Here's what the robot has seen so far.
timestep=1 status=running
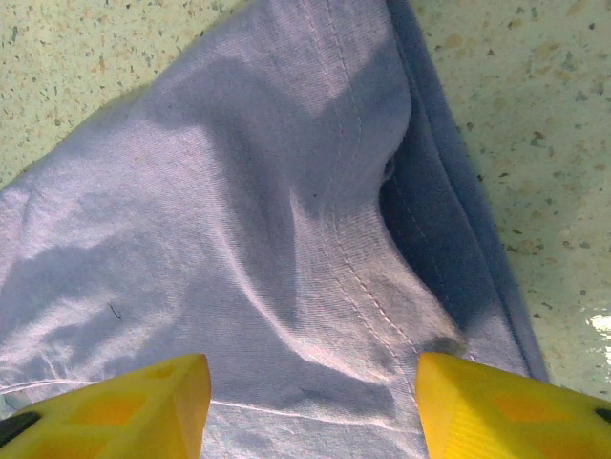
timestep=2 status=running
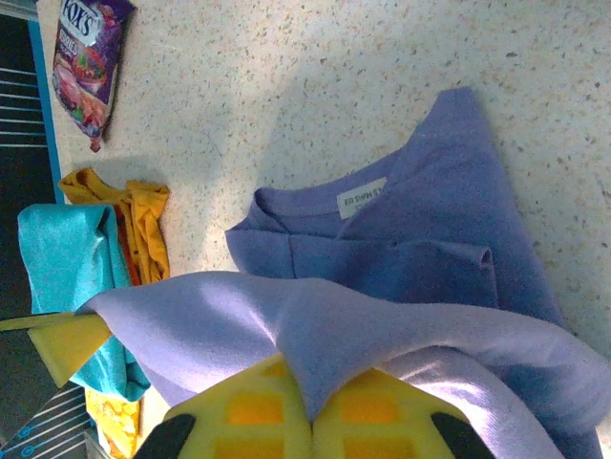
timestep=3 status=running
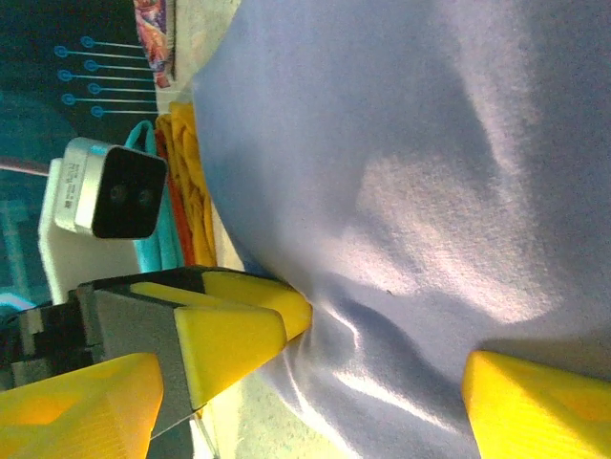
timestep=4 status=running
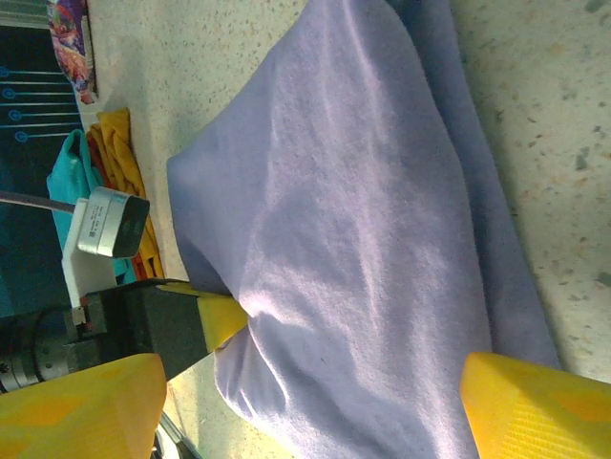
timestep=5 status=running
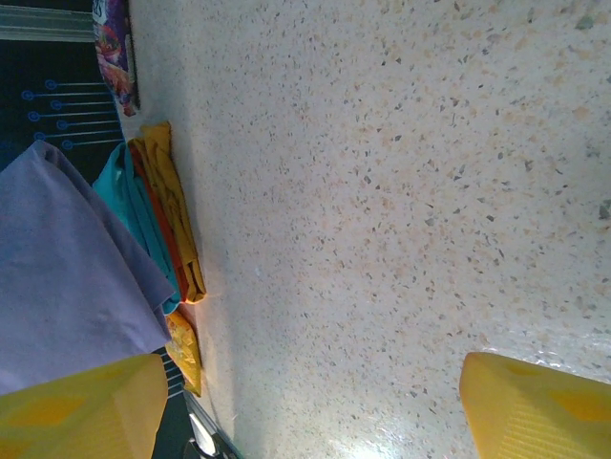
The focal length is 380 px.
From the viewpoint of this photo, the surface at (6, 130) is 64.6 centimeters away.
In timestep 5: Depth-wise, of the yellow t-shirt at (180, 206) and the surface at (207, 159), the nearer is the surface at (207, 159).
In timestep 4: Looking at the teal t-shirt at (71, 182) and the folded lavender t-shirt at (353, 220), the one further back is the teal t-shirt.
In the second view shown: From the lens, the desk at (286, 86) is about 25.9 centimeters away.
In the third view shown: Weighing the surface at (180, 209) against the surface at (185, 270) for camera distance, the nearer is the surface at (185, 270).
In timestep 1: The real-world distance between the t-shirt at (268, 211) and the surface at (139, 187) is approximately 6.3 centimeters.
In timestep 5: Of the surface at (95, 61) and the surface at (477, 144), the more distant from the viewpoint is the surface at (95, 61).
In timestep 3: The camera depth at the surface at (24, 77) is 57.8 centimeters.
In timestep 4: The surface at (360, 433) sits 16.1 centimeters from the camera.
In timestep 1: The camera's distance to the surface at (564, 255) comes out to 9.7 centimeters.
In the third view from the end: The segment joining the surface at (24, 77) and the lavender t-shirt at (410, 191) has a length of 70.7 centimeters.
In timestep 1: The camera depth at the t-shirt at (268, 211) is 12.9 centimeters.
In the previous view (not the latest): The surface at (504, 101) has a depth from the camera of 10.7 centimeters.
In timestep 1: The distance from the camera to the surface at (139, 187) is 15.4 centimeters.
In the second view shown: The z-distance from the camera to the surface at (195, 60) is 31.8 centimeters.
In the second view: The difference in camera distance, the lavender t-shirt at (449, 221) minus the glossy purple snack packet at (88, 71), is -19.5 centimeters.
